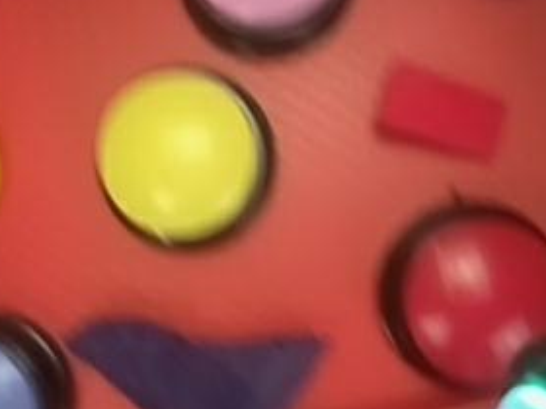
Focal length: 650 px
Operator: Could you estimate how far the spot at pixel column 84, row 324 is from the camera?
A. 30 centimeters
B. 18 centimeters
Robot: A
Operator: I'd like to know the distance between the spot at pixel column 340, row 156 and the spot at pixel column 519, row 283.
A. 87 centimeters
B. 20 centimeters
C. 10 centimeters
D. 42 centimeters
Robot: C
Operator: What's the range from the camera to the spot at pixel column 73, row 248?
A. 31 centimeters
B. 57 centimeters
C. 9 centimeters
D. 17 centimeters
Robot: A
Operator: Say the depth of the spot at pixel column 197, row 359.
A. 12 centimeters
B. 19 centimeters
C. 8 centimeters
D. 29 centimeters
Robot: D
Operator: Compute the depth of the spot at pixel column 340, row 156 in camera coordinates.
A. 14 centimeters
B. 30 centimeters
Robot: B
